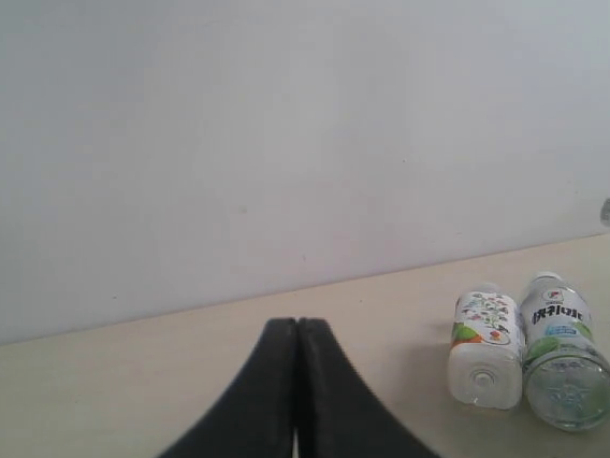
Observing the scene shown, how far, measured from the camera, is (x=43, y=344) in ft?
2.15

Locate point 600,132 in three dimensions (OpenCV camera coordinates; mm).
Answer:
(452, -147, 820)

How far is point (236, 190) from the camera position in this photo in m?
0.68

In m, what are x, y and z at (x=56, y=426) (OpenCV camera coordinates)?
(-0.233, 0.185, 0.502)

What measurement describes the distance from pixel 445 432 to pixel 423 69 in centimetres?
45.4

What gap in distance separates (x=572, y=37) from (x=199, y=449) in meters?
0.83

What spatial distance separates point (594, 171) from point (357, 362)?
535mm

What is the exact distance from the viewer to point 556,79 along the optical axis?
30.07 inches

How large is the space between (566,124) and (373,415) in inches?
32.78

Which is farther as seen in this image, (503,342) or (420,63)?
(420,63)

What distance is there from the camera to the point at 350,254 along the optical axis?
769 mm

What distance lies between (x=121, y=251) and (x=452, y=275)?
1.513ft

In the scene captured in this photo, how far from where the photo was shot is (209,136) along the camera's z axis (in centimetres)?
64.7

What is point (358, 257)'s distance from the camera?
0.77 m

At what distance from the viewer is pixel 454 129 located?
2.450 feet

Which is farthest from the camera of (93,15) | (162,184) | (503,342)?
(162,184)

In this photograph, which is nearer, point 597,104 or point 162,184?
point 162,184

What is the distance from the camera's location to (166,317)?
2.294ft

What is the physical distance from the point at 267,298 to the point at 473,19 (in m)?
0.46

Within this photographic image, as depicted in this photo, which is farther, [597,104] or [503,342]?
[597,104]

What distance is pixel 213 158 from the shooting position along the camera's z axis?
65.9 cm

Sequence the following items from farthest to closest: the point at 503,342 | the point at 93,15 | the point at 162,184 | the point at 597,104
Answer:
the point at 597,104
the point at 162,184
the point at 93,15
the point at 503,342

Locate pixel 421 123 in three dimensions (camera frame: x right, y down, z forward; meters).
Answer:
(0.160, -0.146, 0.727)
